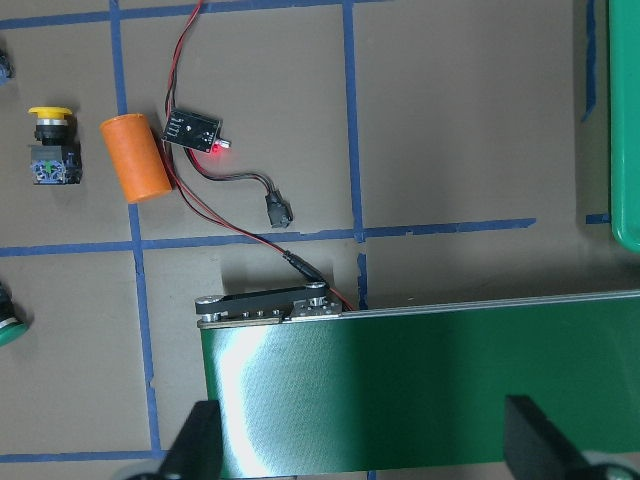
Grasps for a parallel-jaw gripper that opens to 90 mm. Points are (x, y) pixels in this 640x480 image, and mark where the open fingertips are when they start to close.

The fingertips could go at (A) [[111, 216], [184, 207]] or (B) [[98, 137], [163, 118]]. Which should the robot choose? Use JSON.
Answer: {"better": "B", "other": "slips"}

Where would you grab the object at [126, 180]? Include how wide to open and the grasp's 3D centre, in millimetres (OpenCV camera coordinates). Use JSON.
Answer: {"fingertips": [[109, 168], [175, 150]], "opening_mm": 73, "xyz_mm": [-187, -86, 481]}

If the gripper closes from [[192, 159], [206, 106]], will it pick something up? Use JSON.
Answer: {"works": true}

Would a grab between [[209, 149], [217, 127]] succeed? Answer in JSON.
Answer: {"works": false, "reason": "too_narrow"}

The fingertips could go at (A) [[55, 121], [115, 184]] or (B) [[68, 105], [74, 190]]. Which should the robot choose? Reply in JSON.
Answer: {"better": "B", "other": "finger_hits_object"}

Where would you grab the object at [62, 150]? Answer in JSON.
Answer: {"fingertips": [[24, 143], [95, 147]]}

